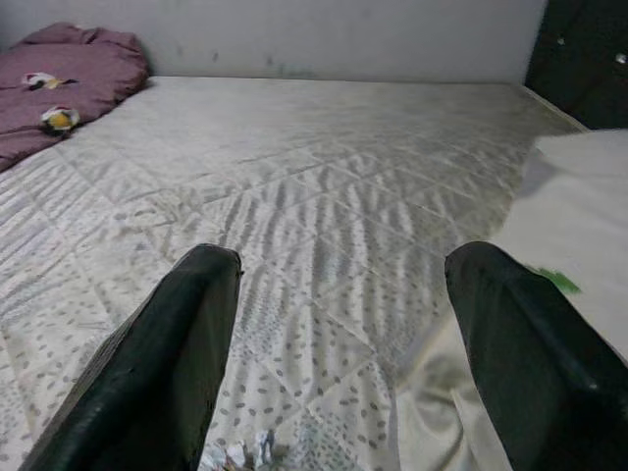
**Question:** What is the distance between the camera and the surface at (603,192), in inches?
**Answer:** 15.3 in

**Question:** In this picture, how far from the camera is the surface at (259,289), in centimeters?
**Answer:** 48.7 cm

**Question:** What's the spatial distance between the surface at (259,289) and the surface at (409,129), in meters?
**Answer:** 0.627 m

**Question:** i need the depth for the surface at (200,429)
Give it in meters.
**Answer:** 0.075 m

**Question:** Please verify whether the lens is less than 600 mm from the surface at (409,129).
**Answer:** Nope

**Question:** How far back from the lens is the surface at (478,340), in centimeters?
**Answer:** 8.8 cm

